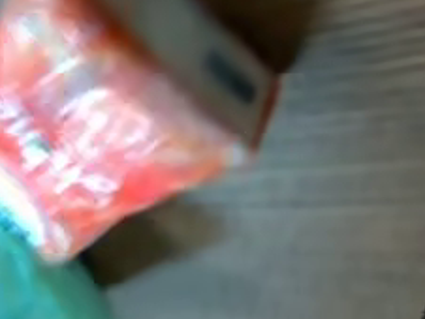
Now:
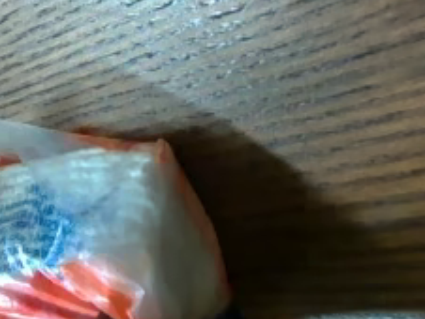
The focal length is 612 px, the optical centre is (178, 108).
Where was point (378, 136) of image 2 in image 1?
out of view
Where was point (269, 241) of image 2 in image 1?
out of view
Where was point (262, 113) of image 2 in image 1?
out of view
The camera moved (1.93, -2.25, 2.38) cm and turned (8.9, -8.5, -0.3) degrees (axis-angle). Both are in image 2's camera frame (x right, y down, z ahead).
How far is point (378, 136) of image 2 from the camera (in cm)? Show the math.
Same point in image 1: out of view, so can't triangulate
Estimated depth ~ 7.5 cm
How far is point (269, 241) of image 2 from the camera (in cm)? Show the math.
Same point in image 1: out of view, so can't triangulate
Estimated depth ~ 9.1 cm
